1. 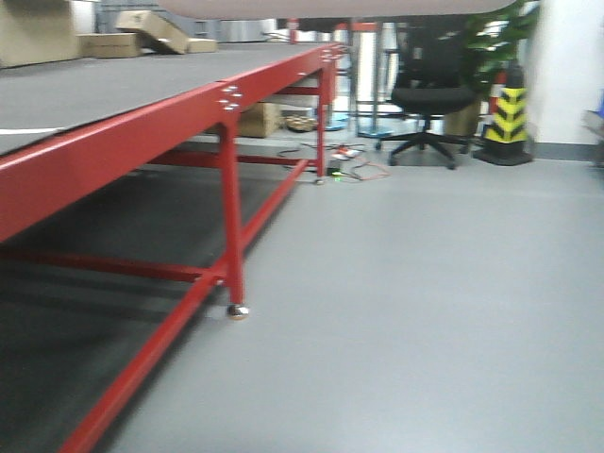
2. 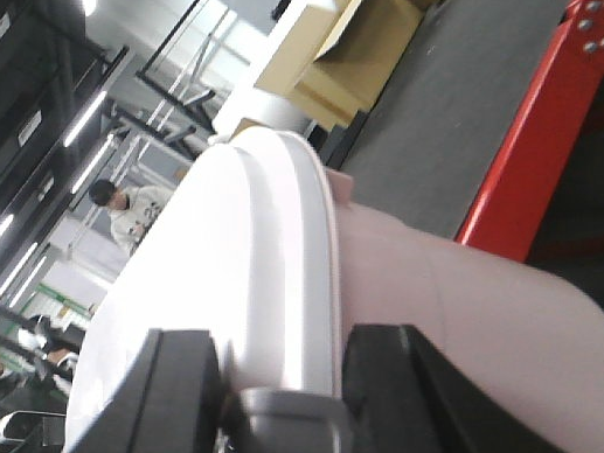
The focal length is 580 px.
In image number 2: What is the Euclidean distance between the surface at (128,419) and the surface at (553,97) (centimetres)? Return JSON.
{"estimate_cm": 83.2}
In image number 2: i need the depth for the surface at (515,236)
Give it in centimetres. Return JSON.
{"estimate_cm": 74.0}
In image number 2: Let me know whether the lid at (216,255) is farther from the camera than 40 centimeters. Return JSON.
{"estimate": false}
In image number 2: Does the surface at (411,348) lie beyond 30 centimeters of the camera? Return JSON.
{"estimate": false}
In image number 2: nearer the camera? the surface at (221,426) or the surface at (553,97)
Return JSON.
{"estimate": "surface at (221,426)"}
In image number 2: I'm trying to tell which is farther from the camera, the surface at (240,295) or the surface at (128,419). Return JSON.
{"estimate": "surface at (240,295)"}
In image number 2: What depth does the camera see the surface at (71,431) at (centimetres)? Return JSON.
{"estimate_cm": 20.0}
